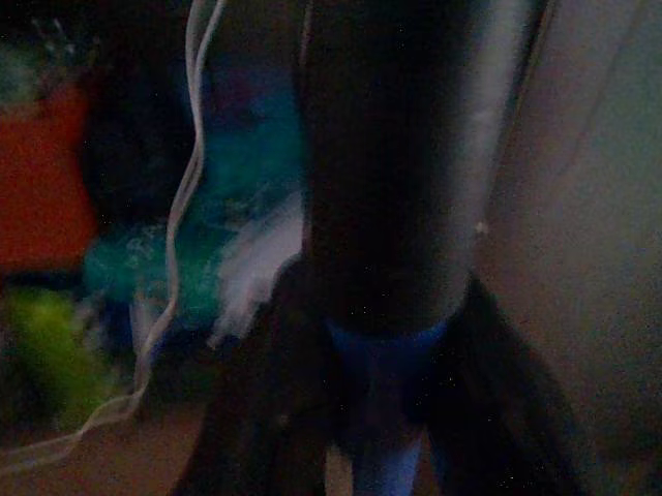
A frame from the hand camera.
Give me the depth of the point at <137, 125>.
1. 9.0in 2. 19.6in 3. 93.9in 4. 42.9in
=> 2
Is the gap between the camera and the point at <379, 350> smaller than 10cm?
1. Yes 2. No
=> 1
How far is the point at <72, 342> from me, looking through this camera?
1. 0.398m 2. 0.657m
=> 2
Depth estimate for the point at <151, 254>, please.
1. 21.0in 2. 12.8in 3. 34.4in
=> 1
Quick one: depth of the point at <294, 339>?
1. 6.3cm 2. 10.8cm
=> 1
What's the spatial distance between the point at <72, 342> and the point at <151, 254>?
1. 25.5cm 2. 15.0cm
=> 1
